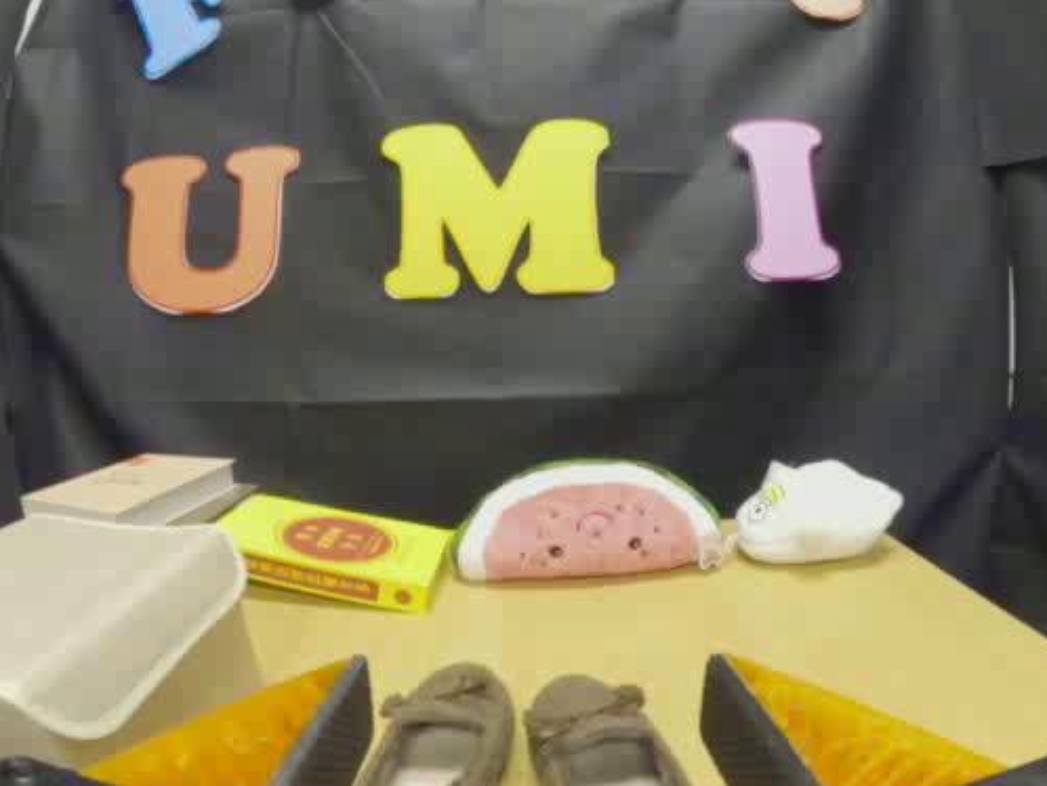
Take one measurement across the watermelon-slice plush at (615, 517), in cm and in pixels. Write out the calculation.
True span ≈ 28.4 cm
Opposite edges: (466, 523), (716, 513)
Span in pixels = sqrt((716 - 466)^2 + (523 - 513)^2) = 250 px
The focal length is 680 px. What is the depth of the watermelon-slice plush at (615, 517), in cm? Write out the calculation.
Depth = focal length * true span / span in pixels = 680 * 28.4 / 250 = 77.2 cm
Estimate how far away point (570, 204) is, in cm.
105.0
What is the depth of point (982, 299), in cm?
102.3
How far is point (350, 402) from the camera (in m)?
1.04
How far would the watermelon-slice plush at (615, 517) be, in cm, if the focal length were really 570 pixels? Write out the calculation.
Depth = focal length * true span / span in pixels = 570 * 28.4 / 250 = 64.8 cm
